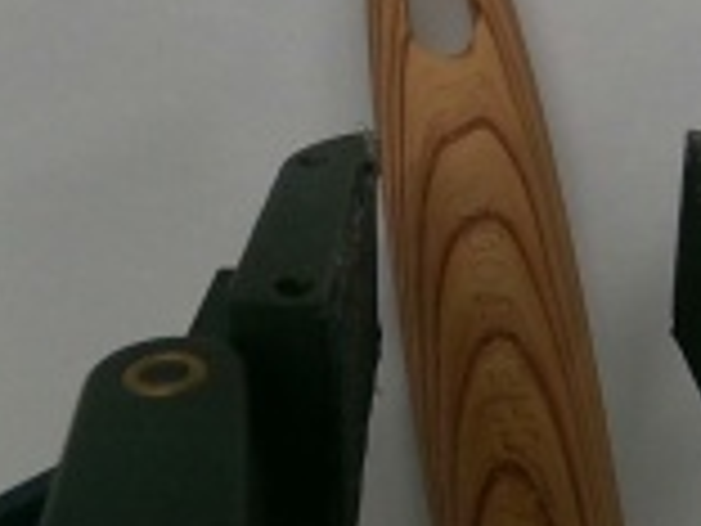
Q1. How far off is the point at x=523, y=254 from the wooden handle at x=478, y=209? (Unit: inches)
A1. 0.3 in

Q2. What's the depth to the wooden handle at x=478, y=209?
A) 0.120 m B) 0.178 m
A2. A

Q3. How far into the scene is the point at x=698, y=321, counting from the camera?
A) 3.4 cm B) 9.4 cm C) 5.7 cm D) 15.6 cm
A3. B

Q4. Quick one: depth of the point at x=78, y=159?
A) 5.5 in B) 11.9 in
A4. A

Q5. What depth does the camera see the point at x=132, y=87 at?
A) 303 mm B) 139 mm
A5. B

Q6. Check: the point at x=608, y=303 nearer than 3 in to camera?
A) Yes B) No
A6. B

